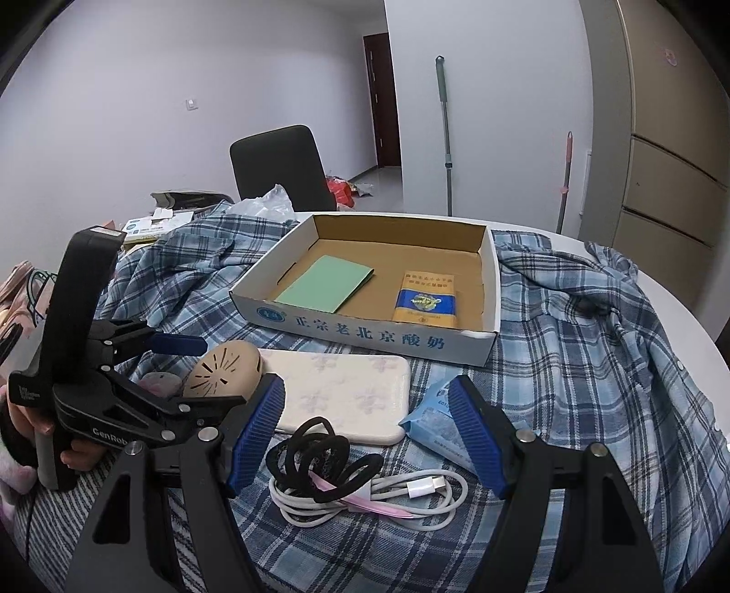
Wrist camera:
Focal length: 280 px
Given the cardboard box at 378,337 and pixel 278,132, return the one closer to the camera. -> cardboard box at 378,337
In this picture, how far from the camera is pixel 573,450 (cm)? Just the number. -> 6.2
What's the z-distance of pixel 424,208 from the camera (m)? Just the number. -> 1.391
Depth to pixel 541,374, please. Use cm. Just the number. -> 18.2
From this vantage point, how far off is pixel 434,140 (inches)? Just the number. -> 44.9
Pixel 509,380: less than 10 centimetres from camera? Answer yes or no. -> No
